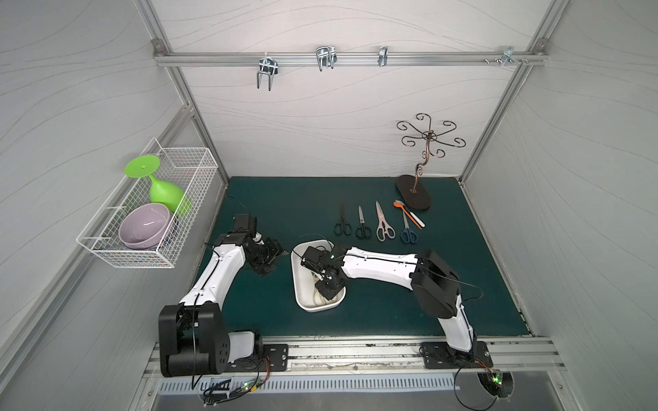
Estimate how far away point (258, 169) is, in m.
1.222
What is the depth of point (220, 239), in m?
0.612
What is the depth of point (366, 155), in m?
1.220
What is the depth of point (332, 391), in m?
0.705
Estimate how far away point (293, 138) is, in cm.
109.8
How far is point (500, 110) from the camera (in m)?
0.966
